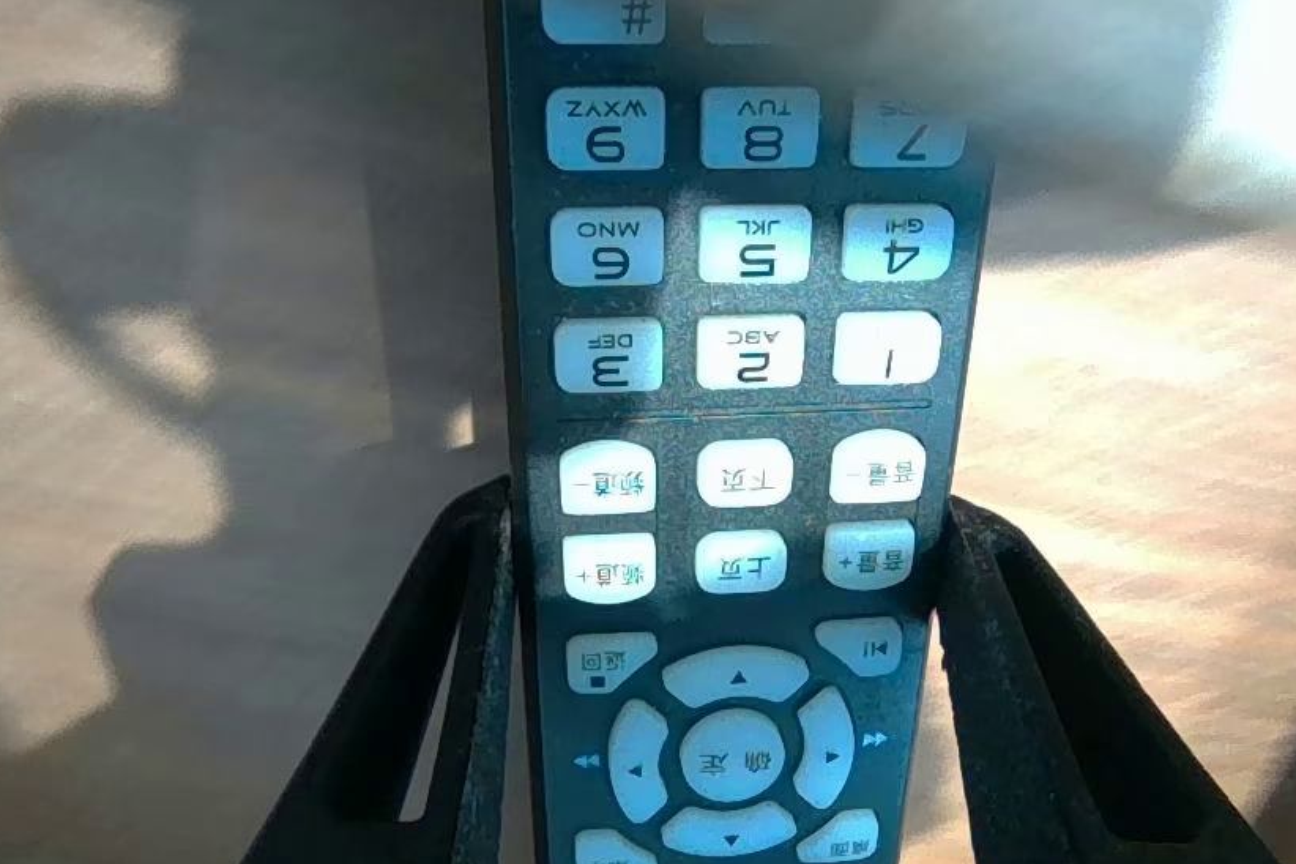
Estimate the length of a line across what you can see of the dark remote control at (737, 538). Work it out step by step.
Real size ≈ 5.0 cm
Opposite edges: (517, 538), (938, 538)
Apparent size = 938 − 517 = 421 px
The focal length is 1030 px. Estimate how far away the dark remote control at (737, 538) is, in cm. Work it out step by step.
Distance from the camera = focal length × real size ÷ apparent size = 1030 × 5.0 ÷ 421 = 12.2 cm
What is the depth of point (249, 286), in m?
0.133
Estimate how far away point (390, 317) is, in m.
0.136
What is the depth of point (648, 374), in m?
0.112
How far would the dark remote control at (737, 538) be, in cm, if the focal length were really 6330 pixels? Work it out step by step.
Distance from the camera = focal length × real size ÷ apparent size = 6330 × 5.0 ÷ 421 = 75.2 cm
